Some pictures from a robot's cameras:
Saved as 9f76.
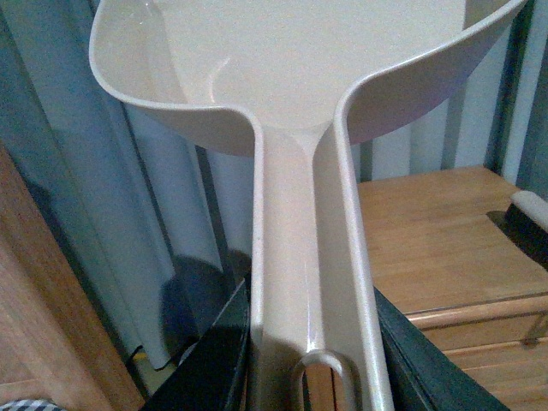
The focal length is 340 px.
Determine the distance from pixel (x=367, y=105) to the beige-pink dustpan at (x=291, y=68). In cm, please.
10.3 cm
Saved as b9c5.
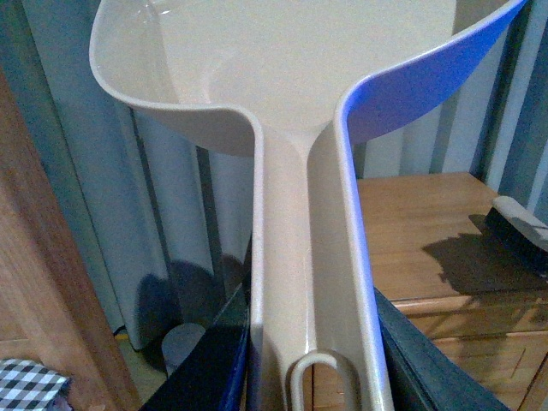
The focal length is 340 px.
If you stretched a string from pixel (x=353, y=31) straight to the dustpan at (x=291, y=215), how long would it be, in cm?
13.5 cm
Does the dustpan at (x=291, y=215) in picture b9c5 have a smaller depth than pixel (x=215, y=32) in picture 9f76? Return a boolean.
True
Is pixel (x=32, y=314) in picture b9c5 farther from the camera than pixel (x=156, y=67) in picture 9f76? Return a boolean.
True
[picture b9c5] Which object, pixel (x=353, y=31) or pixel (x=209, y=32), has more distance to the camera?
Pixel (x=209, y=32)
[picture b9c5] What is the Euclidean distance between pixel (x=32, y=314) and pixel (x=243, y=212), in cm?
48.9 cm
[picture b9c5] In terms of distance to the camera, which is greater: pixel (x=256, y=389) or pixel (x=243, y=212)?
Pixel (x=243, y=212)
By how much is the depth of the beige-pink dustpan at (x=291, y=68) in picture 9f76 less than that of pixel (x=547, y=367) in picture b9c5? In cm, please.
36.2 cm
